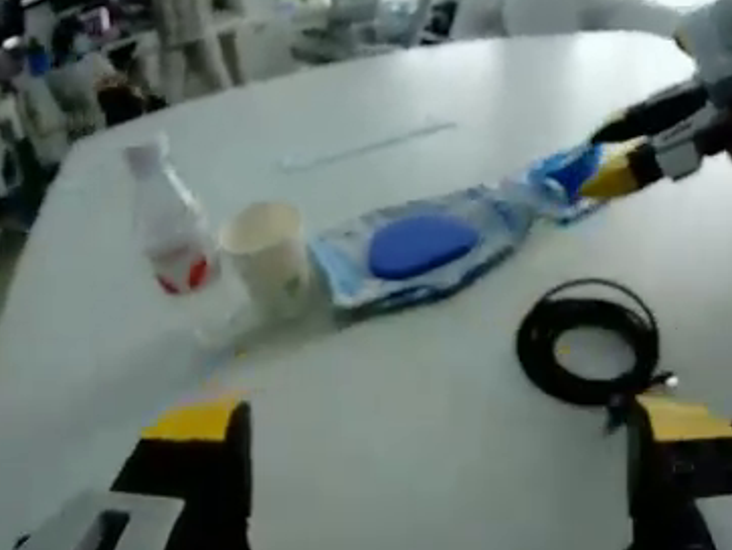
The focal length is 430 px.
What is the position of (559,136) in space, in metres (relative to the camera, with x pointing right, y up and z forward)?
(0.296, 0.213, 0.591)

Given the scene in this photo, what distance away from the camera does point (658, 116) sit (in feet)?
0.91

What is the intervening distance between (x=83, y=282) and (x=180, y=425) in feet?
1.47

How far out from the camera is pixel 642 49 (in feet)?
3.82

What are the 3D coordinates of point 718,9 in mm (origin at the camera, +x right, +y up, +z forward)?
(223, 169, 165)

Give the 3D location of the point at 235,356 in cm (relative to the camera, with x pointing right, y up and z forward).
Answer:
(-10.7, -6.8, 33.6)

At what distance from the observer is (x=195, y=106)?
0.93 metres

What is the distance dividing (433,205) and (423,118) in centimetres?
30.8

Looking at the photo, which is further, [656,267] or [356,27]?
[356,27]

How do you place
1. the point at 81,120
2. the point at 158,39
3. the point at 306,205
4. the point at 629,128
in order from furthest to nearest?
the point at 158,39, the point at 81,120, the point at 306,205, the point at 629,128

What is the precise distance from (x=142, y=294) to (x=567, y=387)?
0.40m

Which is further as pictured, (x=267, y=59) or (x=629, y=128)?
(x=267, y=59)

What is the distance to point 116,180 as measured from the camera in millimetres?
647

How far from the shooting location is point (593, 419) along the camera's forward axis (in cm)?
24.9

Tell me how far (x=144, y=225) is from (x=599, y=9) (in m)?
2.89

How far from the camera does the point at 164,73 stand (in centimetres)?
236.9

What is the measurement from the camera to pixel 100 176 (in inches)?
26.63

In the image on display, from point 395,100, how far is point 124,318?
2.059ft

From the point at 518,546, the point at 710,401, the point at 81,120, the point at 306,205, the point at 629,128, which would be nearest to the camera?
the point at 518,546

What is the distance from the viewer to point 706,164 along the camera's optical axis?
1.579ft

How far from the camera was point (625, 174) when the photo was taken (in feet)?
0.83

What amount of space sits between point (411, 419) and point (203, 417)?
19.7 cm

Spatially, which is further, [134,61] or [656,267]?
[134,61]
